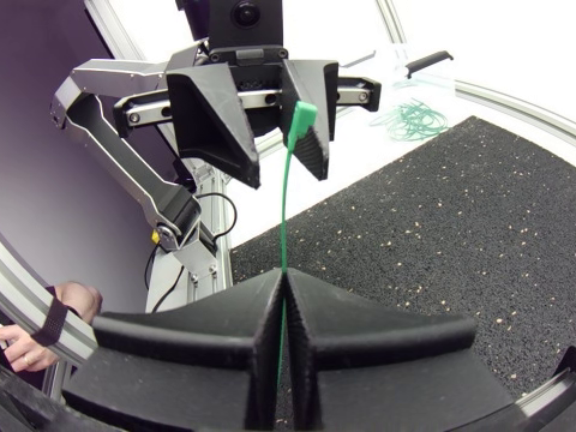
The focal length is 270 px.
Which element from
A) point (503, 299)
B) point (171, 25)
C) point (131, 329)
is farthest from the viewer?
point (171, 25)

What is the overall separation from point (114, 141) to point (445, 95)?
0.608 meters

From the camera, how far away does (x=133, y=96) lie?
131 mm

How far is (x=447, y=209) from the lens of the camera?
0.348m

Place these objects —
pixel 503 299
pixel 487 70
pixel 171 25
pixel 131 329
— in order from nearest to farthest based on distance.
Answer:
pixel 131 329, pixel 503 299, pixel 487 70, pixel 171 25

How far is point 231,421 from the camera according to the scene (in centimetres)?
3.0

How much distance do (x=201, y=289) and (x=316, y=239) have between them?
208mm

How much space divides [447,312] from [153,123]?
319mm

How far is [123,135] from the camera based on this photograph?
131 millimetres

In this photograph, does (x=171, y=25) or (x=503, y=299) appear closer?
(x=503, y=299)

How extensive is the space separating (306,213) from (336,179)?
108mm

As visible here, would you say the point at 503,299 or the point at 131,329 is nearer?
the point at 131,329

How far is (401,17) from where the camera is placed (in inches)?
24.68

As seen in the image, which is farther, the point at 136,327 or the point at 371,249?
the point at 371,249

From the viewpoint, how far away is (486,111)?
1.562 feet

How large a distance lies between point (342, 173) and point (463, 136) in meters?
0.266

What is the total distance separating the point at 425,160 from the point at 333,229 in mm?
216

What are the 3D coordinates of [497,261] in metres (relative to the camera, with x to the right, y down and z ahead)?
(0.250, 0.058, 0.254)

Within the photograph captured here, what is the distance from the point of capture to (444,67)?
0.400 m

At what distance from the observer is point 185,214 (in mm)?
408

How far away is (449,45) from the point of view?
53.0cm

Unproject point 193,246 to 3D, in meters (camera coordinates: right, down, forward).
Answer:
(-0.156, 0.052, 0.433)

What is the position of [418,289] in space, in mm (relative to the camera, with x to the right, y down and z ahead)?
(153, 89, 289)
